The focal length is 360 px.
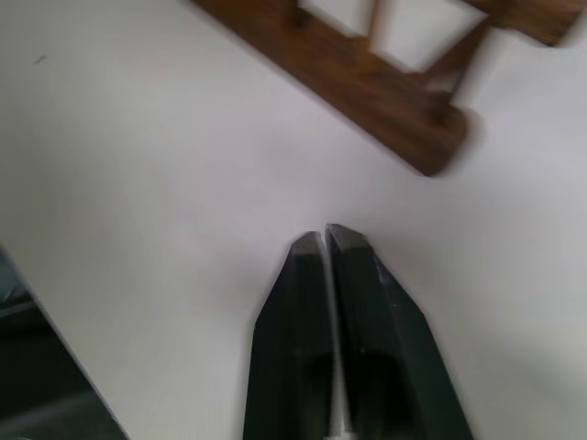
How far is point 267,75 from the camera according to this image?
0.17 meters

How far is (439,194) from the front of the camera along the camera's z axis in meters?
0.13

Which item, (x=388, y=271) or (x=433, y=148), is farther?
(x=433, y=148)

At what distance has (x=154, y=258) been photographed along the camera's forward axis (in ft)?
0.43

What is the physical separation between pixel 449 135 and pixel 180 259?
11.1 cm

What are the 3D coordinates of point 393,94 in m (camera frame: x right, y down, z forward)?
(0.042, -0.050, 0.145)

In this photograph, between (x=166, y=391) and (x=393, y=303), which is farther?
(x=166, y=391)

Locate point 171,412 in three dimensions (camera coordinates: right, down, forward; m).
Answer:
(-0.036, 0.059, 0.110)

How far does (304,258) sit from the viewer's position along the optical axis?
75mm

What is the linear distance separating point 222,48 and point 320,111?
6.2 cm

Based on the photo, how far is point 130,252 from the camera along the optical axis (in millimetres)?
135

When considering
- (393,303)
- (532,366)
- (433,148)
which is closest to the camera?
(393,303)

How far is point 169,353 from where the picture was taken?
0.384 ft

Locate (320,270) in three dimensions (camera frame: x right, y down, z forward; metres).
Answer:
(0.006, 0.010, 0.072)

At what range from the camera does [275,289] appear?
70mm

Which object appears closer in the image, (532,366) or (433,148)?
(532,366)

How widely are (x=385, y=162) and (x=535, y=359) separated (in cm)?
8.1

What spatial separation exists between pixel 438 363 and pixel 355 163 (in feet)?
0.32

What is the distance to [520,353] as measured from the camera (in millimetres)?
99

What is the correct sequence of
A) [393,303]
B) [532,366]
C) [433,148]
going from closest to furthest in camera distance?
[393,303], [532,366], [433,148]

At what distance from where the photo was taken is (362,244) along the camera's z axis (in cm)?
7.9

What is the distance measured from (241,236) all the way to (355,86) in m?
0.08

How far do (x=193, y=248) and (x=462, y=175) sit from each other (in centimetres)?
10.5
